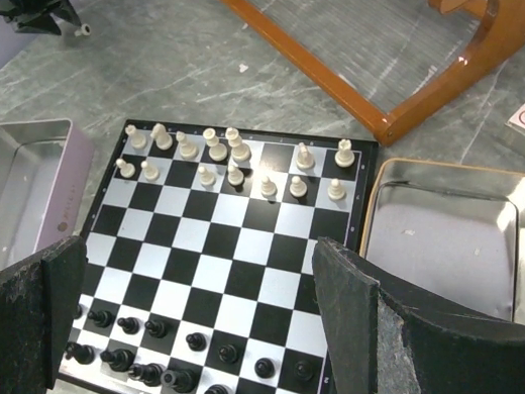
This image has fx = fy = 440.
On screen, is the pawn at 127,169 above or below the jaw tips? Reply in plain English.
The pawn at 127,169 appears above the jaw tips in the shot.

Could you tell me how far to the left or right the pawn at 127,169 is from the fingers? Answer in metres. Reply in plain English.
Laterally, the pawn at 127,169 lies away from the gripper tips by 0.090 metres to the left.

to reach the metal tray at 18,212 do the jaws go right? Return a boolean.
False

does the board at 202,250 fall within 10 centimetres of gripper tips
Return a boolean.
False

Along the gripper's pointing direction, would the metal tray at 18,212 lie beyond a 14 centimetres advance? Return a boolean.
True

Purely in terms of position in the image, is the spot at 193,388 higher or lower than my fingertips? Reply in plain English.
The spot at 193,388 is lower in the image.

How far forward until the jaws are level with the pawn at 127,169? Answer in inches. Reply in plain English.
The fingertips would draw even with the pawn at 127,169 after a forward move of 9.7 inches.

